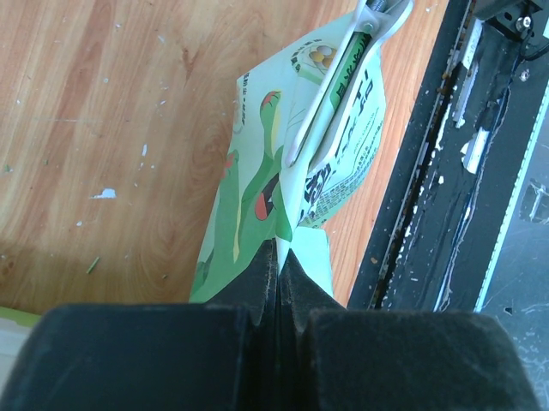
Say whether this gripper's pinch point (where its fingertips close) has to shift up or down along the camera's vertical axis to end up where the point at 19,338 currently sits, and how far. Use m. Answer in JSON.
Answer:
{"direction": "down", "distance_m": 0.045}

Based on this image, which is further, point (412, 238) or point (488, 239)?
point (488, 239)

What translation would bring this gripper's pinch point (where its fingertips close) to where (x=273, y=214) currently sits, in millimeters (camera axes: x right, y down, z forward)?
(-2, -16, -13)

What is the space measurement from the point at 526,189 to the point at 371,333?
1.430 ft

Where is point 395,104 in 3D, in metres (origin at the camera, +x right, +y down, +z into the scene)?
(0.108, -0.097, 0.312)

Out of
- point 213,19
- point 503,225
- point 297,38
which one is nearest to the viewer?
point 213,19

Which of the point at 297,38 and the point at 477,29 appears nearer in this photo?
the point at 297,38

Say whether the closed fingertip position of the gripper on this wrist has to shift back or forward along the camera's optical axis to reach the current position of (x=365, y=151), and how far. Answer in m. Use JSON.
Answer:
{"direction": "forward", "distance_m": 0.047}

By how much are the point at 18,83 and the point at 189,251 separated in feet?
0.53

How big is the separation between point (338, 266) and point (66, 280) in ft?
0.72

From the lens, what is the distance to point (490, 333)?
0.107ft

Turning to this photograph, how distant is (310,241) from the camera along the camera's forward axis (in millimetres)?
190

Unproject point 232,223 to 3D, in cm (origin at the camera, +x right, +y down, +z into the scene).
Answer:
(-2.6, 0.8, 18.4)

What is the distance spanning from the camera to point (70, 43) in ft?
0.74

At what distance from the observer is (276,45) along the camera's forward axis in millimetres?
271

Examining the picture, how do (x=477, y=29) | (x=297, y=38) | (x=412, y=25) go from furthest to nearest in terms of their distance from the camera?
(x=477, y=29)
(x=412, y=25)
(x=297, y=38)

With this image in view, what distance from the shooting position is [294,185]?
119 millimetres

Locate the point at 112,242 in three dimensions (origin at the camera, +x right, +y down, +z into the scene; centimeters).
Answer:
(-12.4, 2.5, 24.7)

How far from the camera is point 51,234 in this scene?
0.23m

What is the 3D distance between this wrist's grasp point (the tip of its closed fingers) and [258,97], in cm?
8.4

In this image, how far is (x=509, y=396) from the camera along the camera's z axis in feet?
0.10

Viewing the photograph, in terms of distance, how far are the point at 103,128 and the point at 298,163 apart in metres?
0.18

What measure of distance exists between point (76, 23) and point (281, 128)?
0.597 ft

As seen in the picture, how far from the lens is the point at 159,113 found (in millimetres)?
249

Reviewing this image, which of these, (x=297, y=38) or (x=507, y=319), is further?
(x=507, y=319)

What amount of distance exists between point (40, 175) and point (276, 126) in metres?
0.18

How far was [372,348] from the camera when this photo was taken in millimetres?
31
